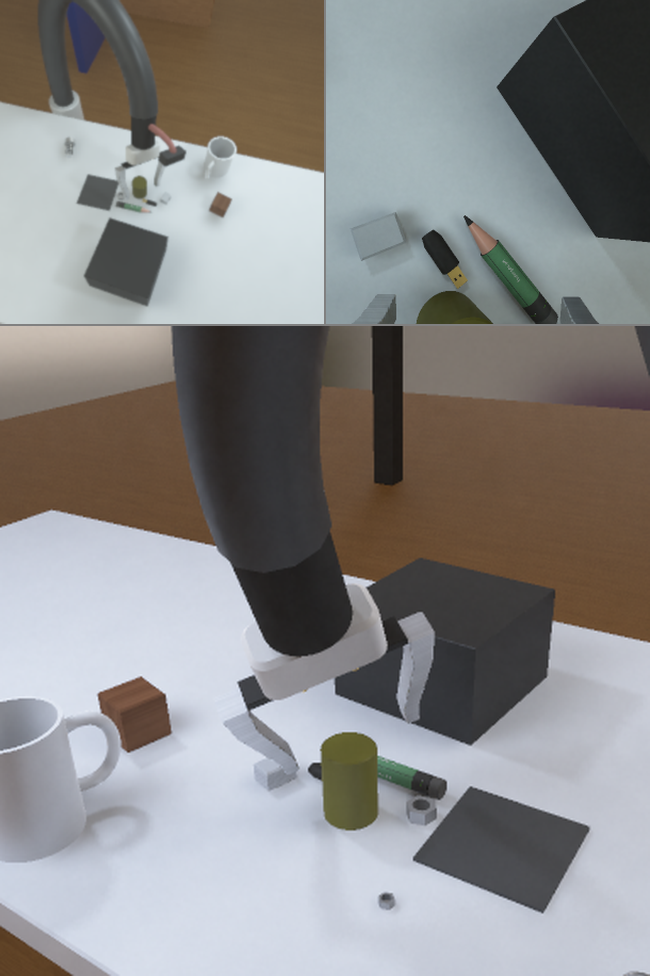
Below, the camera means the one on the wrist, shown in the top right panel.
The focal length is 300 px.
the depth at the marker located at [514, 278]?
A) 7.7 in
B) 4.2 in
A
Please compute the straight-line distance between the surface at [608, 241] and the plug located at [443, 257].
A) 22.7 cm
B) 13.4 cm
B
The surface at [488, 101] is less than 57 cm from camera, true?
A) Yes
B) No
A
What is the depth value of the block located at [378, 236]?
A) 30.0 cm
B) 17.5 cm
B
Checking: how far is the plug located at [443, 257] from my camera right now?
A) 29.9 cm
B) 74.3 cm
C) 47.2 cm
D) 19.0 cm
D
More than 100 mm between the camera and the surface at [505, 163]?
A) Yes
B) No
A
